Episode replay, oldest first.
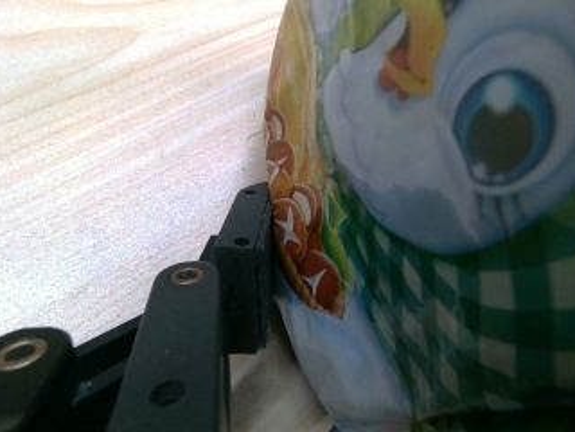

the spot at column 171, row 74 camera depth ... 14 cm
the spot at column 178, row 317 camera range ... 6 cm
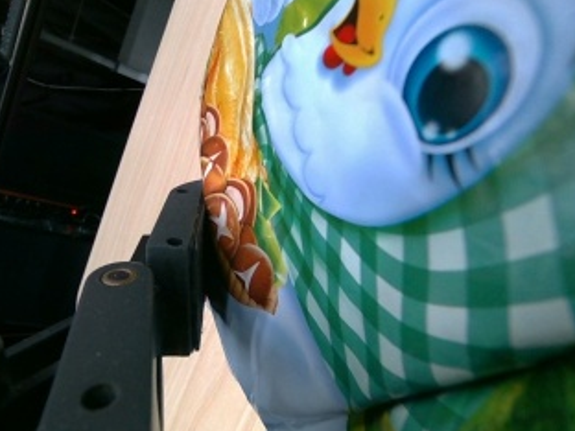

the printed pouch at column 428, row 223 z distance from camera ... 5 cm
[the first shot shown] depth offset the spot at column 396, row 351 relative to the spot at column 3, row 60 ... -6 cm
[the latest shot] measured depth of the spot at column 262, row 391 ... 8 cm
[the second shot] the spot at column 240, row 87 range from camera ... 8 cm
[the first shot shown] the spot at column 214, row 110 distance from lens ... 14 cm
